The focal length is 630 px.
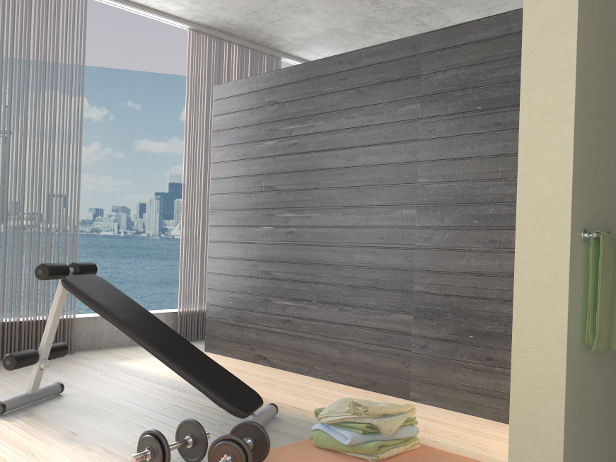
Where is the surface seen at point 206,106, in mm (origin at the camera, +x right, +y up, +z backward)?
(-900, 1107, -5587)

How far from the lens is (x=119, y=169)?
1293 inches

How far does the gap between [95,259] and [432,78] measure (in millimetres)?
31250

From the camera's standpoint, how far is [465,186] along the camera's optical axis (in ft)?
11.3

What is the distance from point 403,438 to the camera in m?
2.67

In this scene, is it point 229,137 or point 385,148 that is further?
point 229,137

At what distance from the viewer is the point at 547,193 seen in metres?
2.23

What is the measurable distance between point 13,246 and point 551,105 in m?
3.68

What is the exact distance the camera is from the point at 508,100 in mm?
3298

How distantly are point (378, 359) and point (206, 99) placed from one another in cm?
298

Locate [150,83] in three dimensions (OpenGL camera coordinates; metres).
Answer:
(-8.38, 7.85, -33.36)

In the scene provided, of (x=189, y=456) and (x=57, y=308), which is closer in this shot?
(x=189, y=456)

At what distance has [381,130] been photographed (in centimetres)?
387

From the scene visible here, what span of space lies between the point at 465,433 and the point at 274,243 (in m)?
1.99

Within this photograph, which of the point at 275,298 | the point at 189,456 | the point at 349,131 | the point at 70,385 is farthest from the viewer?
the point at 275,298

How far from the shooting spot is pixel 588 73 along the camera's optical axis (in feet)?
7.43

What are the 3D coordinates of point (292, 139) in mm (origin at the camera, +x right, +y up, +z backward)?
(-110, 645, -4413)

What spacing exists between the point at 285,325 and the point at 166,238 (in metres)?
30.0

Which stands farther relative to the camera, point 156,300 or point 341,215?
point 156,300

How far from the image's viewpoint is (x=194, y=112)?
5.54 metres

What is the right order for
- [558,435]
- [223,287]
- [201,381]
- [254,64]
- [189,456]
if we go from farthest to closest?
1. [254,64]
2. [223,287]
3. [201,381]
4. [189,456]
5. [558,435]

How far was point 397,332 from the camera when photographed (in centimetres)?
372

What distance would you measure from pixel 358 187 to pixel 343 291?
671mm
